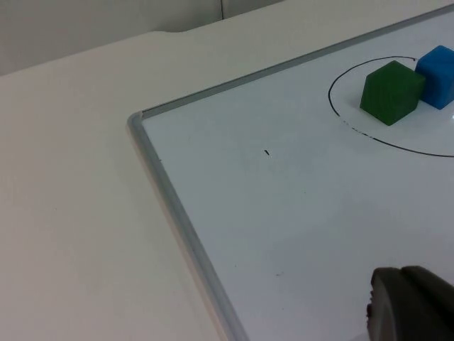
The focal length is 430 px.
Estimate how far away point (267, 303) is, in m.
0.402
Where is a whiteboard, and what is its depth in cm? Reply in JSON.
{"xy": [292, 204], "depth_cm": 47.5}
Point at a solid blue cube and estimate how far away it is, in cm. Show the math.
Position in the image: (435, 65)
Opposite edges: (434, 49), (434, 106)
Size in pixels = 106 - 49 = 57 px
Actual size ≈ 7.1 cm
Depth = focal length · actual size / size in pixels = 430 · 7.1 / 57 = 53.6 cm
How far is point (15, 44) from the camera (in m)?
0.653
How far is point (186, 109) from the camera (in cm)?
59.0
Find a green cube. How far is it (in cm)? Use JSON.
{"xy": [393, 88], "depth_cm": 51.4}
